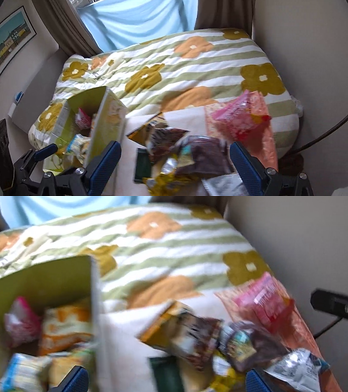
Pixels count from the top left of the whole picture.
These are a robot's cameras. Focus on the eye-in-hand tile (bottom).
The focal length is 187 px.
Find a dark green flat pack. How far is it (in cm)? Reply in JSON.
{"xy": [168, 384], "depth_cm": 28.7}
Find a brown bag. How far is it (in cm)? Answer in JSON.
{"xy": [192, 336], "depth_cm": 27.8}
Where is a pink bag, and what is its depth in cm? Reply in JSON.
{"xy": [262, 302], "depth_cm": 35.5}
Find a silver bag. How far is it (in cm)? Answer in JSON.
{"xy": [298, 369], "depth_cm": 23.5}
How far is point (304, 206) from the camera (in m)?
0.607
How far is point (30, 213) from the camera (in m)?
0.881
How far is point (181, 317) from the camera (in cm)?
28.7
